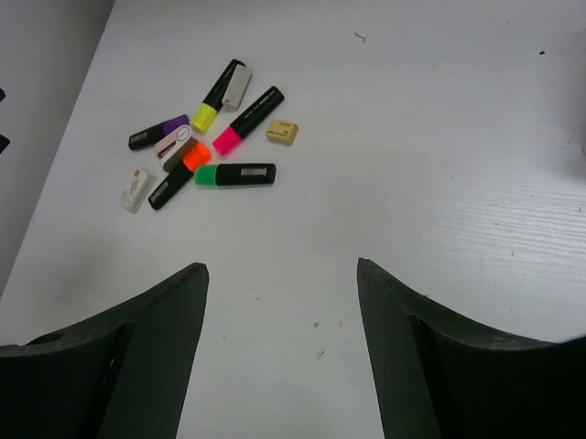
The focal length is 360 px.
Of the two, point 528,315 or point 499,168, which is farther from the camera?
point 499,168

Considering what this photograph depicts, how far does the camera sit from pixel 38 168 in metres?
0.64

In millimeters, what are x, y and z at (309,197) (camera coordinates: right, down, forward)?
(15, -27, 389)

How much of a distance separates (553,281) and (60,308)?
1.918 ft

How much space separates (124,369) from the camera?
7.8cm

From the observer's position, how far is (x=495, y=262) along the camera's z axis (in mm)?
300

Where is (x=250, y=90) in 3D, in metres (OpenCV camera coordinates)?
(-0.057, -0.170, 0.465)

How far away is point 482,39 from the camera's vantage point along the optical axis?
355 mm

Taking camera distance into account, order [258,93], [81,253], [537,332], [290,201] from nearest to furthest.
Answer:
[537,332] < [290,201] < [258,93] < [81,253]

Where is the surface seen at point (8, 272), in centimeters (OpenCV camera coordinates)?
(-48.9, 8.5, 61.1)

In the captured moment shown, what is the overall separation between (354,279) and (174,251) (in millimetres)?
230

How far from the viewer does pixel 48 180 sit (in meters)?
0.60

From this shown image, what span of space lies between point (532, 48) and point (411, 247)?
217 mm

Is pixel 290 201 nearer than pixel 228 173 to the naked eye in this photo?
Yes

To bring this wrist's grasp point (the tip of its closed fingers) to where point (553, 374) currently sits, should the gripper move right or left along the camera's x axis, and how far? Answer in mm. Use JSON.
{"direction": "right", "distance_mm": 35}

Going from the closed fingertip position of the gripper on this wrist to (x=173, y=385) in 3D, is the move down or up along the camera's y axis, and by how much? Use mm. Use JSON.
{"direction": "down", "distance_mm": 30}

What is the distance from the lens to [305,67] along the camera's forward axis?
1.439ft

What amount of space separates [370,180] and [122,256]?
1.119 ft

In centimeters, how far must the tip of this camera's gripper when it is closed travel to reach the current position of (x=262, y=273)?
24.4

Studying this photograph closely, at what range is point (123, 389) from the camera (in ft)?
0.25

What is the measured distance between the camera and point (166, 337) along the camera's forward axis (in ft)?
0.34

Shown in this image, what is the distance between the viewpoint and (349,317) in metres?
0.34

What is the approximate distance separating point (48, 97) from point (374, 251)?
651 mm

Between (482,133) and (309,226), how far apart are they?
0.19 m

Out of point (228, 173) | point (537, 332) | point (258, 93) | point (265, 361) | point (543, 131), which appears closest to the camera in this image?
point (537, 332)

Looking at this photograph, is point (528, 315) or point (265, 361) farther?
point (265, 361)

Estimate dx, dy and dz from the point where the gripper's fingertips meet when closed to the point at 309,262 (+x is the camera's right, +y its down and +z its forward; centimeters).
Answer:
(2.0, 2.2, 22.0)
